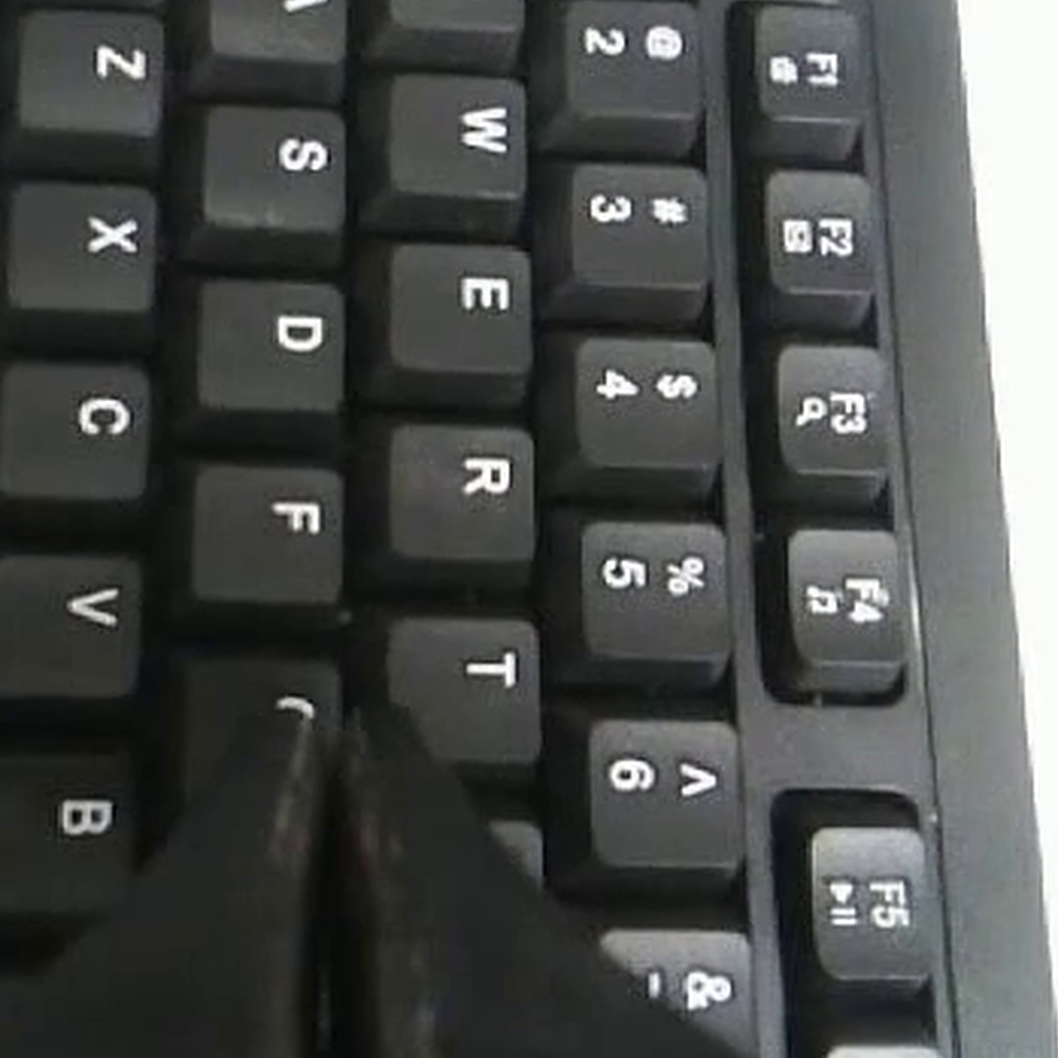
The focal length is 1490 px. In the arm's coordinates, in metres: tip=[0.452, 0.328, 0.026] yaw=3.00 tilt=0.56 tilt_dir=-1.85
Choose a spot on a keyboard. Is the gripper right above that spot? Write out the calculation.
Keyboard: at (213, 265)
Where the gripper would land: (308, 879)
Offset right in the picture ≈ -0.010 m
Offset up in the picture ≈ 0.059 m
Picture right, in the arm's axes = (cos(yaw), sin(yaw)) = (cos(3.00), sin(3.00)) = (-0.990, 0.141)
Picture up, in the arm's axes = (-sin(yaw), cos(yaw)) = (-0.141, -0.990)
Move = offset right * picture right + offset up * picture up = -0.010 * (-0.990, 0.141) + 0.059 * (-0.141, -0.990) = (0.002, -0.060) m
Goal = tip + move = (0.452, 0.328) + (0.002, -0.060) = (0.454, 0.268) m
Length of the move = sqrt(0.002^2 + (-0.060)^2) = 0.060 m
Lined up (within 0.02 m)? 0.060 >= 0.02, so no
